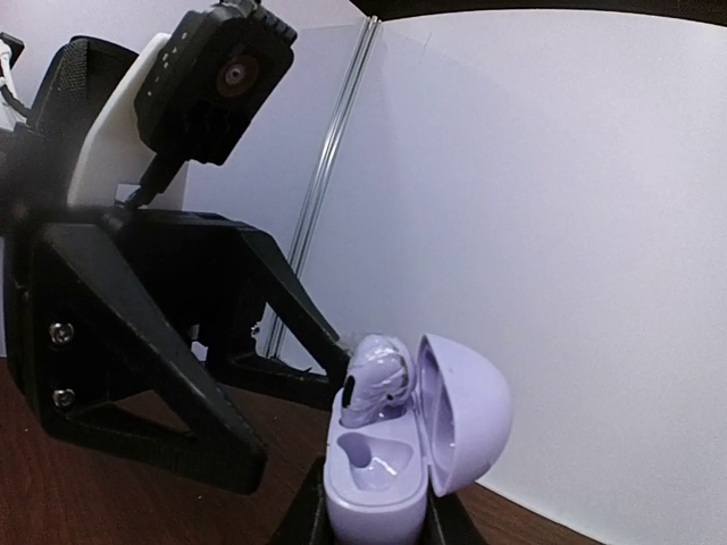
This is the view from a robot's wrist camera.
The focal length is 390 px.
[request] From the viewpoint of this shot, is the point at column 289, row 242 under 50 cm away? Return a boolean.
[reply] False
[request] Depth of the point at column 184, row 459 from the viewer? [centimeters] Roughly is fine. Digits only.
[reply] 8
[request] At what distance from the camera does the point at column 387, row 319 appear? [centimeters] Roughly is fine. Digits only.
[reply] 78
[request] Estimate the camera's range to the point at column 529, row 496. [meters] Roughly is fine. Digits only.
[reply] 0.55
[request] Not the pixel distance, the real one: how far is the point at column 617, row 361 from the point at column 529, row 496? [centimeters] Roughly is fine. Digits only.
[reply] 27
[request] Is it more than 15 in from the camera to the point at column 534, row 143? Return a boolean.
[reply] True
